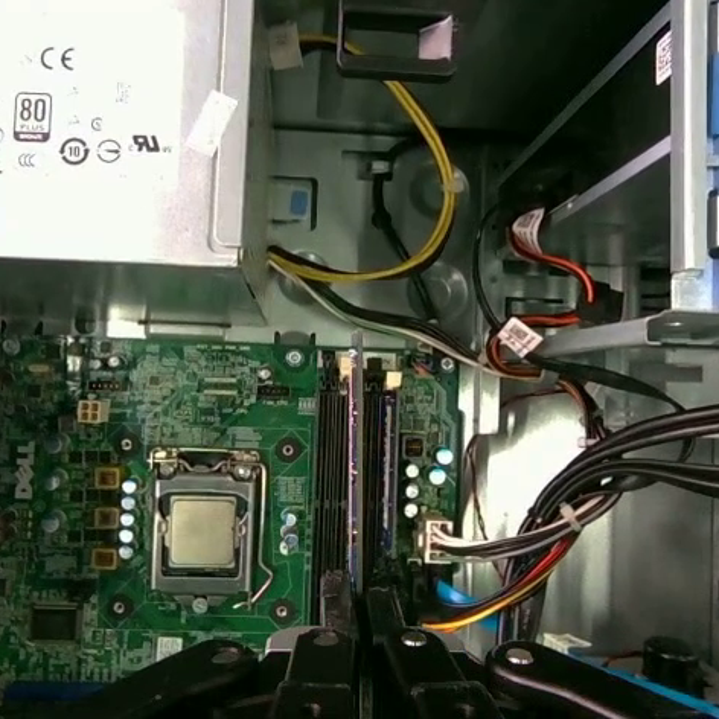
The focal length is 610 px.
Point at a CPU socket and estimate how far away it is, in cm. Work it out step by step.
Location: (206, 491)
Opposite edges: (207, 451), (207, 599)
Size in pixels = 599 - 451 = 148 px
Real size ≈ 6.7 cm
Distance from the camera = focal length * real size / size in pixels = 610 * 6.7 / 148 = 27.6 cm
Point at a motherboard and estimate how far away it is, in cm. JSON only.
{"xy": [137, 479], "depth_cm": 28.0}
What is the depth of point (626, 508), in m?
0.310
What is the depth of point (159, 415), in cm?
28.3
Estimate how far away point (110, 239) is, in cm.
14.4
